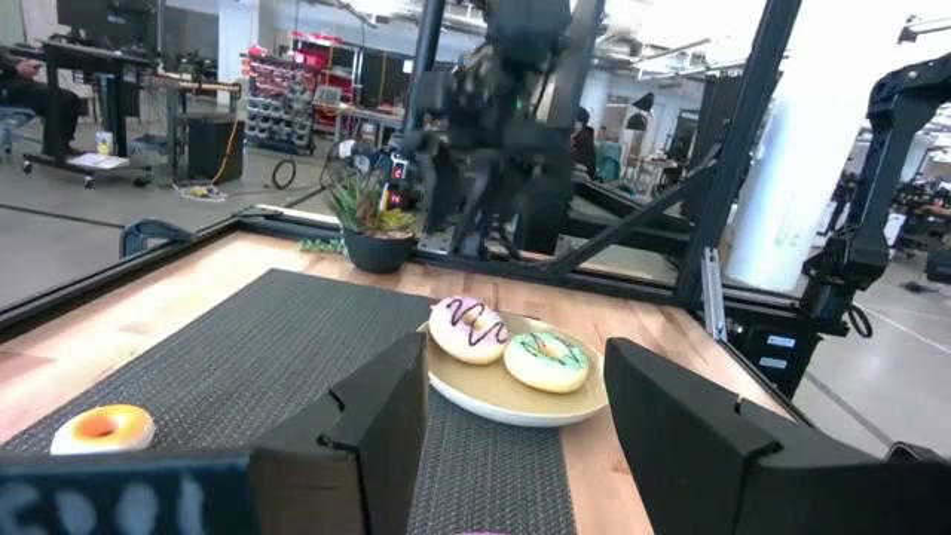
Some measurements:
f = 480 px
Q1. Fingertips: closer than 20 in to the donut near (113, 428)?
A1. yes

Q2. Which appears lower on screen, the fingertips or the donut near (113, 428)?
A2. the donut near (113, 428)

